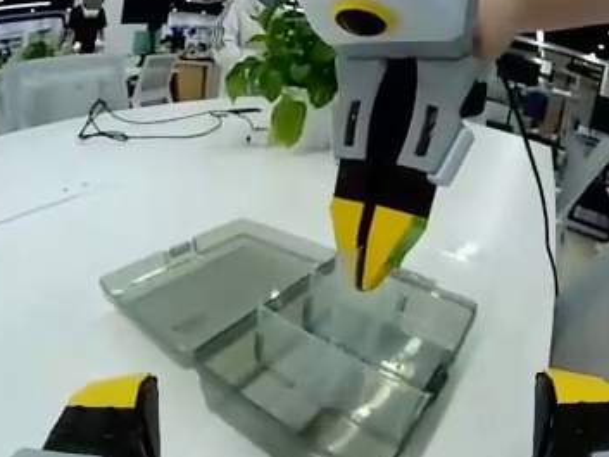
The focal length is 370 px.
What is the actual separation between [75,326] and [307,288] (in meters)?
0.187

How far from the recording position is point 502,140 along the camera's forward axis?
131.2 centimetres

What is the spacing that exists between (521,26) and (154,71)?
117.06 inches

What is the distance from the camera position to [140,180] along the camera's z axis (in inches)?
20.10

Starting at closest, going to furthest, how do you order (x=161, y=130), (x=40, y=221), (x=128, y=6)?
1. (x=40, y=221)
2. (x=161, y=130)
3. (x=128, y=6)

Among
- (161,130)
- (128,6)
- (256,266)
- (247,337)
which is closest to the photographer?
(247,337)

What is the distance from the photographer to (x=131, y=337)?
0.239 metres

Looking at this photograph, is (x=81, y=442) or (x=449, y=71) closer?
(x=81, y=442)

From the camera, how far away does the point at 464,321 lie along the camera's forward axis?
225 millimetres

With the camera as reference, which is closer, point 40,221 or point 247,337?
point 247,337

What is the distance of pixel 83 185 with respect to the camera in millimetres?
471

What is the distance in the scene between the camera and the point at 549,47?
159.81 inches

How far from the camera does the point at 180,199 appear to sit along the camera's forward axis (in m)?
0.462

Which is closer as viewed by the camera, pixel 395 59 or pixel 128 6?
pixel 395 59

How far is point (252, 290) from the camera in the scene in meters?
0.267

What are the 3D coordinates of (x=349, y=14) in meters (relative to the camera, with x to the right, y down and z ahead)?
(0.017, -0.090, 0.133)

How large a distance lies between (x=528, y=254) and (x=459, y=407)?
29.7 cm

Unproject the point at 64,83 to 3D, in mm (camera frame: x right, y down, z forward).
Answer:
(-765, -438, 892)

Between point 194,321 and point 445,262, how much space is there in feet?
0.908

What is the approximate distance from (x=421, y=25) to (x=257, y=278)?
0.215 meters

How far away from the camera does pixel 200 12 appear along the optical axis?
15.217 feet

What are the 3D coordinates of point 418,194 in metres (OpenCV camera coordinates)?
(0.054, -0.016, 0.166)

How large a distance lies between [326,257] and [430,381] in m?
0.146
